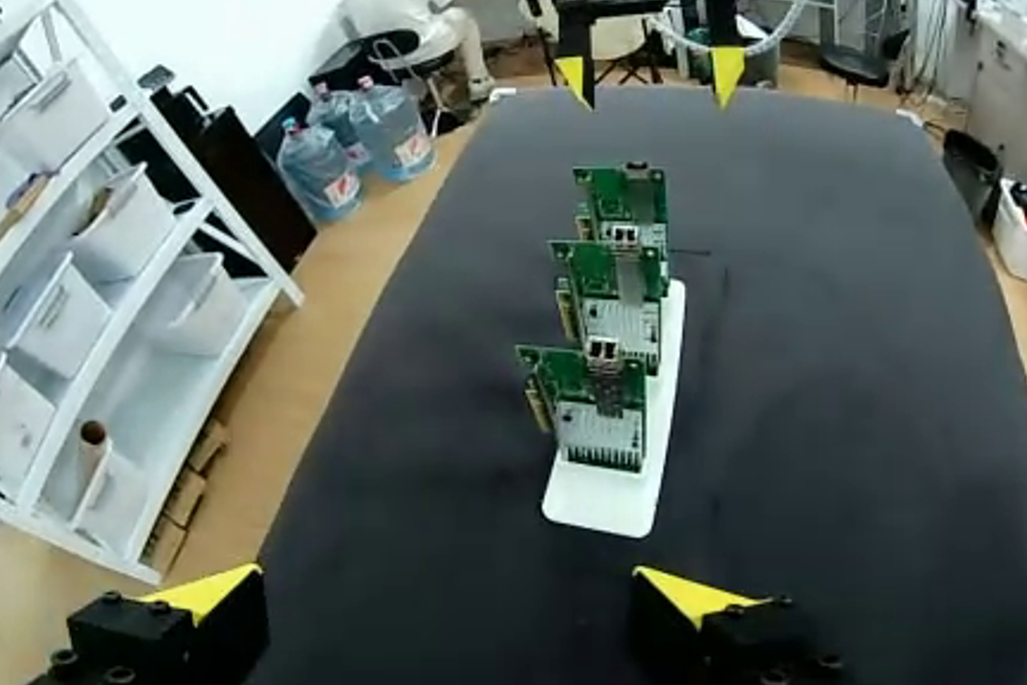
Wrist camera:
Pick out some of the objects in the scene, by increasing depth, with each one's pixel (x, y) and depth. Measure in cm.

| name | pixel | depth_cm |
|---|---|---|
| green circuit board | [624, 205] | 31.7 |
| white plastic bin | [65, 319] | 103.6 |
| white plastic bin | [134, 220] | 118.5 |
| white plastic bin | [112, 503] | 120.2 |
| cardboard box | [188, 488] | 143.1 |
| white plastic bin | [196, 310] | 143.2 |
| cardboard box | [212, 436] | 150.5 |
| large water bottle | [386, 120] | 179.8 |
| black office chair | [388, 51] | 185.5 |
| large water bottle | [322, 174] | 188.5 |
| large water bottle | [329, 110] | 192.7 |

